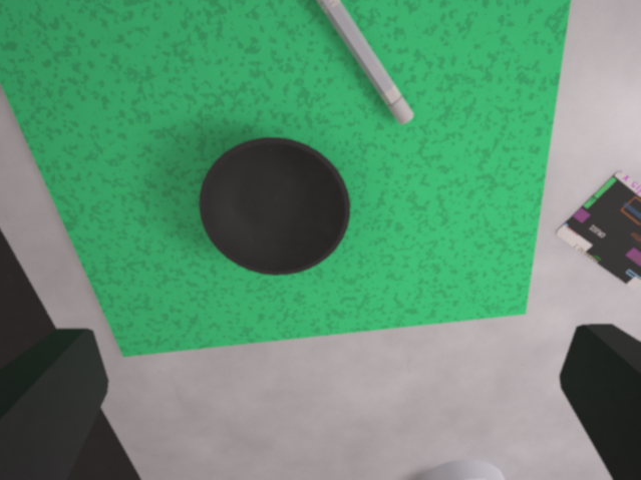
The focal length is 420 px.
Measured point to point, the pencil at (x=366, y=58) and pixel (x=572, y=247) are 19.4 cm apart.
The pencil at (x=366, y=58) appears at a camera distance of 22.1 cm.
In camera coordinates, the card at (x=610, y=228) has a depth of 28.4 cm.
Pixel (x=17, y=223) has a depth from the camera of 27.2 cm.
When pixel (x=174, y=391) and the bowl at (x=274, y=205) are compared by camera distance, the farther is pixel (x=174, y=391).
